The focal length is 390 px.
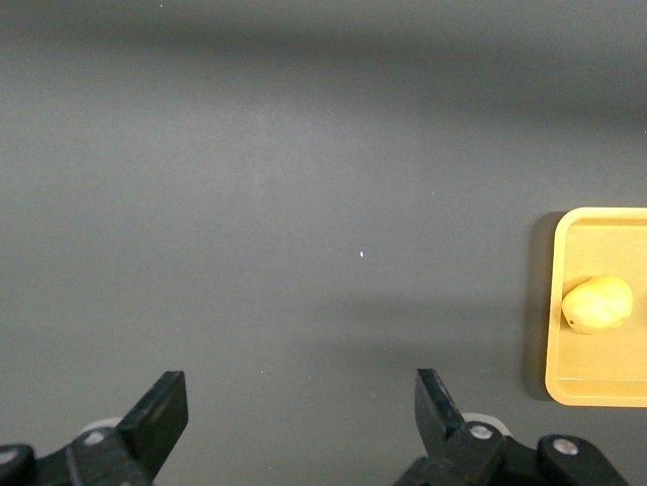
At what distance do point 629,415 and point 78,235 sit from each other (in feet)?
2.642

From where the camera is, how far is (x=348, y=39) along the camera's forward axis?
1.663 ft

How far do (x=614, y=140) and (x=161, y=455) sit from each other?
2.017 ft

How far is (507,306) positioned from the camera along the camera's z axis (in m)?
0.533

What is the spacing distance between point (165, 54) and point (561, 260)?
22.91 inches

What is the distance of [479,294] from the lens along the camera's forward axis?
532 millimetres

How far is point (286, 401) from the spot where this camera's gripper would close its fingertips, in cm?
41.9

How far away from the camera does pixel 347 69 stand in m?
0.510

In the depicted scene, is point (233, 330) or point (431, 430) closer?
point (431, 430)

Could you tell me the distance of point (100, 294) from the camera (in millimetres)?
542

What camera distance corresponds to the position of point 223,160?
0.523 metres

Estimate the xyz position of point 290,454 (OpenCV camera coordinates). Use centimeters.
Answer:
(-5.2, 29.5, 55.7)

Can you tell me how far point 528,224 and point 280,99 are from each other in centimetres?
36.9

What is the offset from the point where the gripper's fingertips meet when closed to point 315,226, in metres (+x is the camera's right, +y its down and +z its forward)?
(-0.004, -0.091, 0.364)

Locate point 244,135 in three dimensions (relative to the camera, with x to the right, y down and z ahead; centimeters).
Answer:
(-11.0, -14.9, 52.0)

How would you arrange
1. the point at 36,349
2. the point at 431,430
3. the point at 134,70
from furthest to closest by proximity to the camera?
the point at 36,349 → the point at 134,70 → the point at 431,430

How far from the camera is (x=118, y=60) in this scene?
1.687ft

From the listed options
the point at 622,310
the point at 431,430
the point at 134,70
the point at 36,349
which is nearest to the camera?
the point at 431,430

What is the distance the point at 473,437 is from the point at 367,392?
18.51 inches

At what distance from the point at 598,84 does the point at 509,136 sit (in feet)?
0.432

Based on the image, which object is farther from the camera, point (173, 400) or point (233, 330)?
point (233, 330)

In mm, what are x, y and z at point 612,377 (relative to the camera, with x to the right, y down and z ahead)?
(394, 179, 536)

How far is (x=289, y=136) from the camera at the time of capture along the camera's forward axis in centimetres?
51.9

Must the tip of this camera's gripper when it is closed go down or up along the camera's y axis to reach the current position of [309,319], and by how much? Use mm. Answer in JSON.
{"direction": "down", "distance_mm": 37}

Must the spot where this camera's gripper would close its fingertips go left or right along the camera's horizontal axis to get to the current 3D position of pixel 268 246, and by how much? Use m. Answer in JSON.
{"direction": "left", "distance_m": 0.069}

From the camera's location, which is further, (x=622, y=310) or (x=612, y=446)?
(x=612, y=446)

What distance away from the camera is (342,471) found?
1.831 ft
